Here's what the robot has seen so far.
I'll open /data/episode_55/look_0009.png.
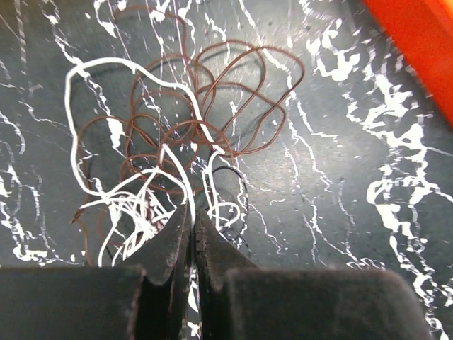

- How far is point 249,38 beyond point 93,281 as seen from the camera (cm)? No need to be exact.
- 21 centimetres
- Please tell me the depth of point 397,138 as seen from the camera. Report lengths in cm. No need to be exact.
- 27 centimetres
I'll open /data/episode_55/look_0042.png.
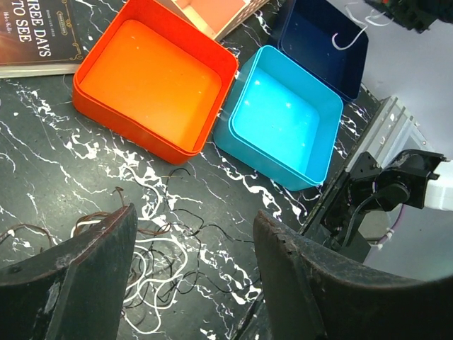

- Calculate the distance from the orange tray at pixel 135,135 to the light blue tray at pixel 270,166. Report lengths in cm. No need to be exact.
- 21 centimetres
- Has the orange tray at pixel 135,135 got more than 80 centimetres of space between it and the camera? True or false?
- false
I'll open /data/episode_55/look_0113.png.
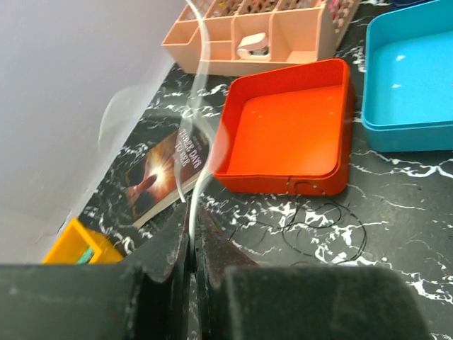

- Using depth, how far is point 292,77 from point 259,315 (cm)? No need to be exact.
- 50 centimetres
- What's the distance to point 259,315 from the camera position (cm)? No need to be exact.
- 3 centimetres
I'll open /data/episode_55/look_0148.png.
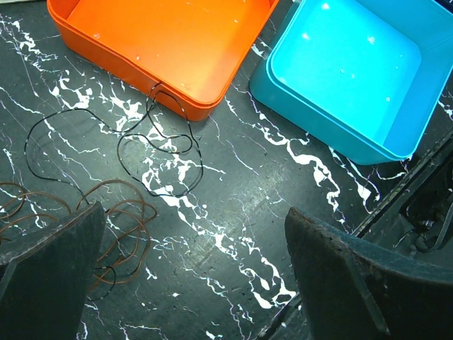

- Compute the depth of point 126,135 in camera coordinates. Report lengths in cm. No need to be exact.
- 32 centimetres
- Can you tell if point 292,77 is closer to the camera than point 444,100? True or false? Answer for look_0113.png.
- false
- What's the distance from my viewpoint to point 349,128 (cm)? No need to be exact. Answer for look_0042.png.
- 65 centimetres
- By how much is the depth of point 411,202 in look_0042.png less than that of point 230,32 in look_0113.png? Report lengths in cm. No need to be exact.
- 10 centimetres
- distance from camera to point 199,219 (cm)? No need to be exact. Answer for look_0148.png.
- 33 centimetres
